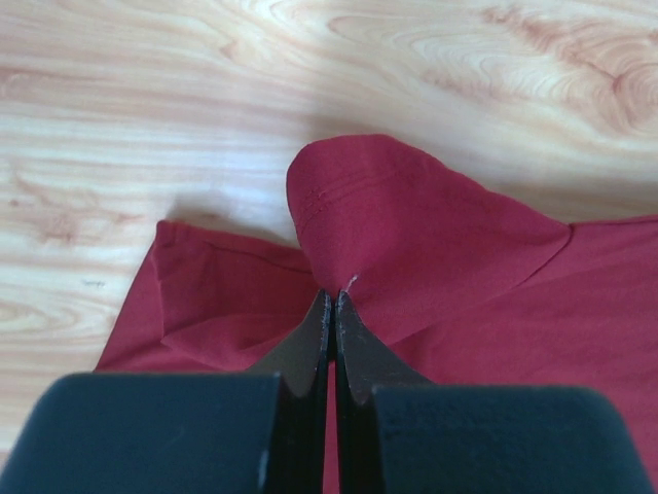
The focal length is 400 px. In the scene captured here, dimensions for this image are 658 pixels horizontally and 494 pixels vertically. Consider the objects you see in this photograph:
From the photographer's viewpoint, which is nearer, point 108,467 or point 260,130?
point 108,467

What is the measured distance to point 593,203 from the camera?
248mm

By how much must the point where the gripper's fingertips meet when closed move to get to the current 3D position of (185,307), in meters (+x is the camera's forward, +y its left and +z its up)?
(0.086, 0.087, -0.013)

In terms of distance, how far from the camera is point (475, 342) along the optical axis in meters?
0.267

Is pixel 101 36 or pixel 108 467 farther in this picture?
pixel 101 36

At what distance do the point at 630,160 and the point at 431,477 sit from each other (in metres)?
0.283

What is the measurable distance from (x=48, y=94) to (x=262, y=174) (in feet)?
0.397

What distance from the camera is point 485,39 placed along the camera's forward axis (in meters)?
0.218

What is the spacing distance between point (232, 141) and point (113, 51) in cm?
7.5

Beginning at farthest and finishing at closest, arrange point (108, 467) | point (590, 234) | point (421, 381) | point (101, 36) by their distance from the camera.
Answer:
point (590, 234) > point (101, 36) > point (421, 381) > point (108, 467)

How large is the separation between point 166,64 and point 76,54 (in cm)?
4.6

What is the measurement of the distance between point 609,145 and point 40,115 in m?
0.327

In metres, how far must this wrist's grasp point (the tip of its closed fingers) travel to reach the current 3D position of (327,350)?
0.050

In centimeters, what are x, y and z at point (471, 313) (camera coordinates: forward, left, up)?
(25.7, -8.7, -4.1)

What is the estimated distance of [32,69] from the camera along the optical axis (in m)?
0.210

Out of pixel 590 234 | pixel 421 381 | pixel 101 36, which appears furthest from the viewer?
pixel 590 234

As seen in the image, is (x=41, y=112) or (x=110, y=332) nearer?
(x=41, y=112)

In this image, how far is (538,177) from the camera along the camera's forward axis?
24.1 centimetres

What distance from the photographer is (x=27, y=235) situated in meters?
0.234

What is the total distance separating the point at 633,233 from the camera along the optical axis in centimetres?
24.4

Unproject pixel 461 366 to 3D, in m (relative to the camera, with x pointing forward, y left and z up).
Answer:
(0.271, -0.085, -0.079)

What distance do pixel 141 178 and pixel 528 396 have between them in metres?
0.240

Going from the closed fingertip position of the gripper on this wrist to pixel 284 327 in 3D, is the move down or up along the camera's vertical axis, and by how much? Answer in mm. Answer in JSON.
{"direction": "down", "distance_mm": 25}

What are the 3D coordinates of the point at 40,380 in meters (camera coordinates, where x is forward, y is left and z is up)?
(0.258, 0.192, -0.085)

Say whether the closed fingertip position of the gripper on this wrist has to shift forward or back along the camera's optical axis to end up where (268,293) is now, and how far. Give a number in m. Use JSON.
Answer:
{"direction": "forward", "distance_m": 0.092}

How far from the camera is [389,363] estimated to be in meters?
0.088

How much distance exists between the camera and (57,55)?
209 millimetres
